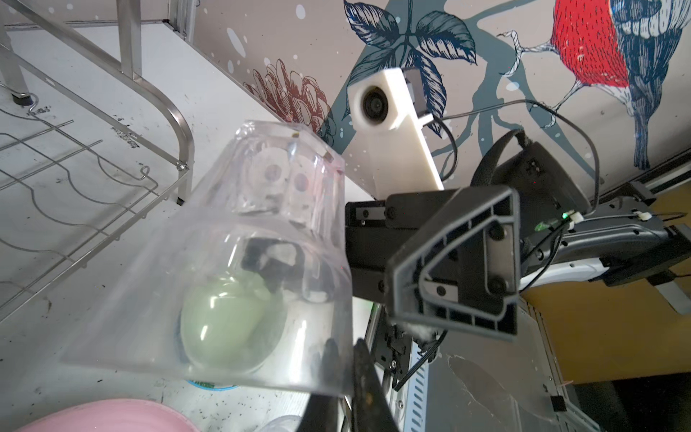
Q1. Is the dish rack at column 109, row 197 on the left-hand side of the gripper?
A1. Yes.

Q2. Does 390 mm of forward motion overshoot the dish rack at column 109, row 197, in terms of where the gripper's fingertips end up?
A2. Yes.

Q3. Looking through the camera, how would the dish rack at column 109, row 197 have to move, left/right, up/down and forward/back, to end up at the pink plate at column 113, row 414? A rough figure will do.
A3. Right: 118 mm, down: 175 mm, back: 118 mm.

